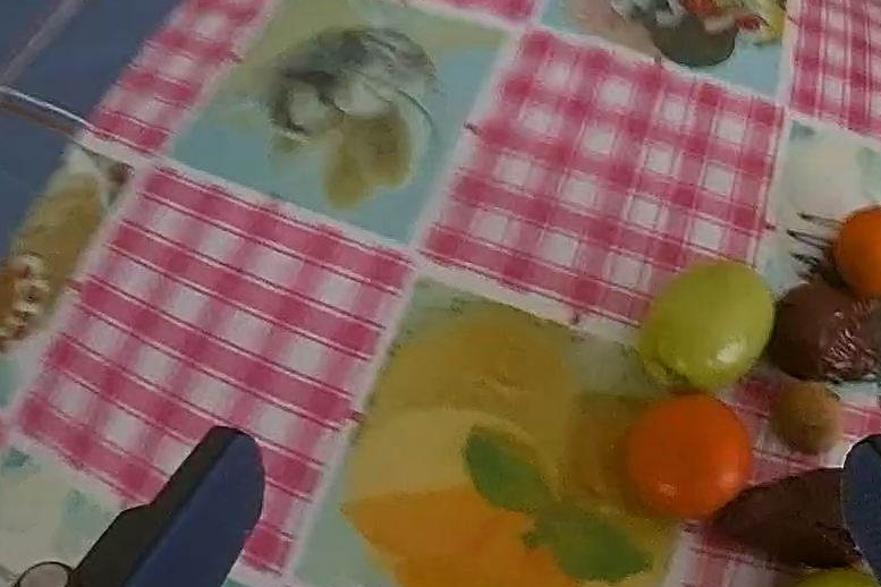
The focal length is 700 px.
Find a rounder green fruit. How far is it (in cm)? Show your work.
Pixel: (708, 323)
Endpoints: (705, 263), (705, 390)
Span in the image = 390 - 263 = 127 px
True span: about 4.1 cm
Distance = focal length * true span / span in the image = 700 * 4.1 / 127 = 22.6 cm
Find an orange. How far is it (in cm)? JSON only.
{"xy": [689, 447], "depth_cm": 19.6}
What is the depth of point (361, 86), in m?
0.283
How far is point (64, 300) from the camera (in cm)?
22.2
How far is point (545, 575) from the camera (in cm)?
20.0
